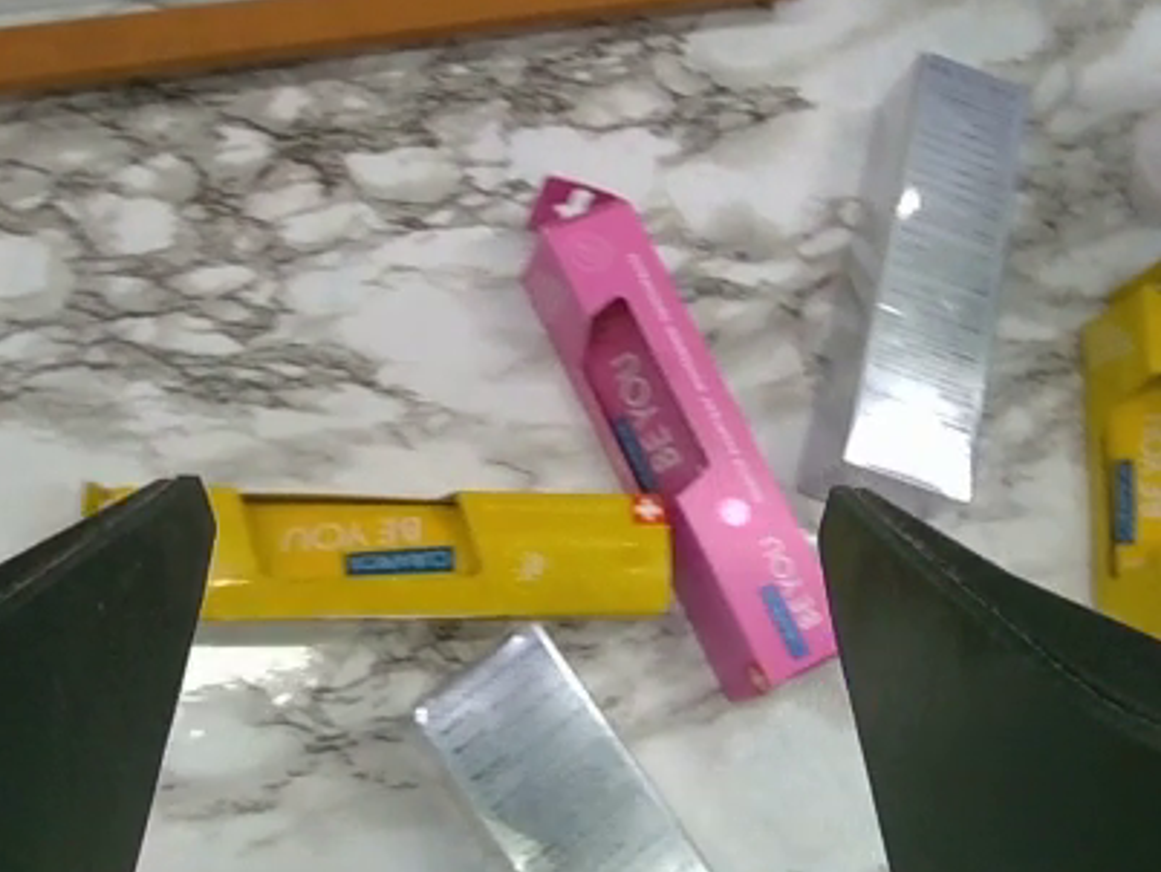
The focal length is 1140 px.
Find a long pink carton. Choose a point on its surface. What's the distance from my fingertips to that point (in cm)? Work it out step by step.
Where the fingertips would meet: pixel (502, 511), depth ≈ 14.9 cm
Long pink carton: pixel (674, 434), depth ≈ 35.4 cm
Ahead = object depth - fingertip depth = 35.4 - 14.9 = 20.5 cm
Right of the fingertips ≈ 4.5 cm
Down from the fingertips ≈ 0.2 cm
Straight-line distance = √(ahead² + right² + down²) = √(20.5² + 4.5² + 0.2²) = 21.0 cm
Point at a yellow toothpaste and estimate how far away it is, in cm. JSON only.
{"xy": [480, 555], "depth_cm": 32.3}
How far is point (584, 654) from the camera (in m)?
0.355
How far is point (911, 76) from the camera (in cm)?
41.9
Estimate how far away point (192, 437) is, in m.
0.354
